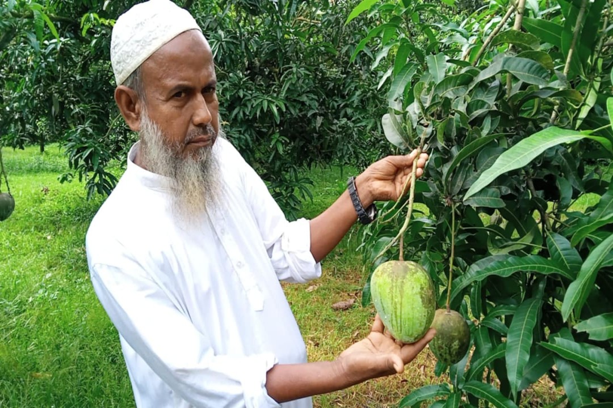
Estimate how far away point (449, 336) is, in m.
1.024
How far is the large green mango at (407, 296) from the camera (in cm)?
94.2
